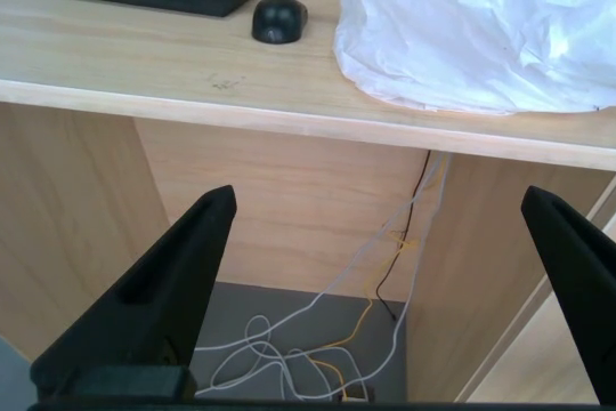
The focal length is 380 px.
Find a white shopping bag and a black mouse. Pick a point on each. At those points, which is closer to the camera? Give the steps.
White shopping bag: at (504, 51), depth: about 25.6 cm
Black mouse: at (278, 17), depth: about 37.1 cm
Depths: 25.6 < 37.1
Closer to the camera: white shopping bag
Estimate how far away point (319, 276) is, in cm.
118.4
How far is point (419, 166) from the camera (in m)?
0.863
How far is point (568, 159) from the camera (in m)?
0.264
